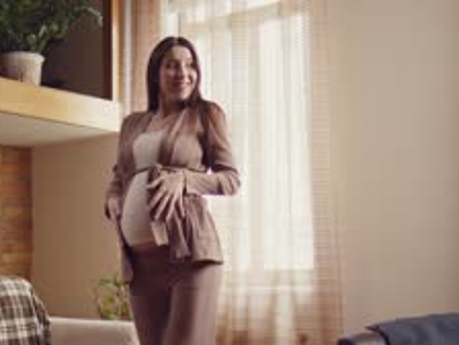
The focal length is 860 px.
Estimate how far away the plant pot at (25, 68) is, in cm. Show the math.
Edge pixels: (1, 60), (44, 60)
Actual span ≈ 23.8 cm
Span in the image = 44 − 1 = 43 px
Depth = focal length × actual span ÷ span in the image = 860 × 23.8 ÷ 43 = 476.0 cm
